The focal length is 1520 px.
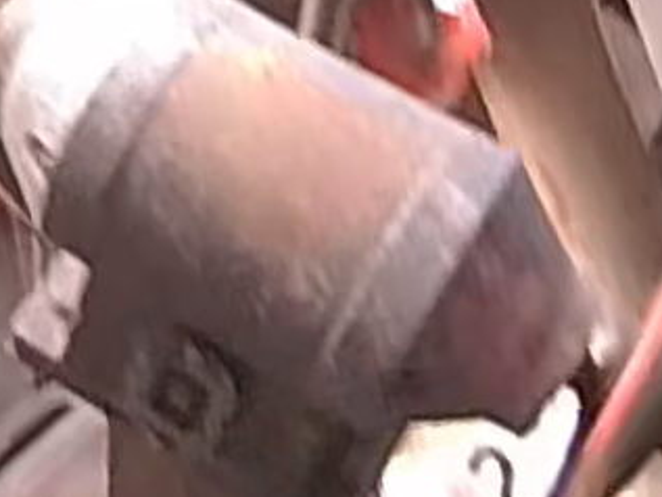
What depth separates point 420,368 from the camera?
57.8cm

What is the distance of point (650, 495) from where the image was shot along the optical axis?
158.5cm

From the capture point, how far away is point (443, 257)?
22.08 inches

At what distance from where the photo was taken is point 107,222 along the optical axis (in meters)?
0.590

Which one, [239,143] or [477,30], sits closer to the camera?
[239,143]

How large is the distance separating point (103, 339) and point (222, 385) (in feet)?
0.215

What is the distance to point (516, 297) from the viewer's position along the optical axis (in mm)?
581

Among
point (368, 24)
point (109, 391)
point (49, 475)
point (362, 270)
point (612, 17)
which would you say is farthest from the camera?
point (368, 24)

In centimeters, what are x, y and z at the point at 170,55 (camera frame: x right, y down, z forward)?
(-6.2, -7.4, 58.0)

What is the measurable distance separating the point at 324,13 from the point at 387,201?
61.1 cm

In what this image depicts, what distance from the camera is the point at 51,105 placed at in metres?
0.589

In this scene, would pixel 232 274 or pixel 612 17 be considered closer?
pixel 232 274

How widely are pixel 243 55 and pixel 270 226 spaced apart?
7.1cm

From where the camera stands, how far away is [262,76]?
1.928 ft

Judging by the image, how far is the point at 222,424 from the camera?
0.676 metres

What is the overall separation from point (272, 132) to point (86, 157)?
7.3 centimetres

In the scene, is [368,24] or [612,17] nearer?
[612,17]

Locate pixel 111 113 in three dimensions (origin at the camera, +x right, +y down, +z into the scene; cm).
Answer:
(-8.4, -5.1, 57.7)

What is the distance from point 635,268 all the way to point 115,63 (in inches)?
51.76

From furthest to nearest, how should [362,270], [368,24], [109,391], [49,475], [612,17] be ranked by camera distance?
[368,24], [49,475], [612,17], [109,391], [362,270]

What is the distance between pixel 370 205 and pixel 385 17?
3.059 ft

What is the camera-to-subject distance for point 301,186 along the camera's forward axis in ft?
1.881

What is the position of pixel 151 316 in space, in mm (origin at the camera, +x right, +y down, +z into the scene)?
(-75, 29, 639)
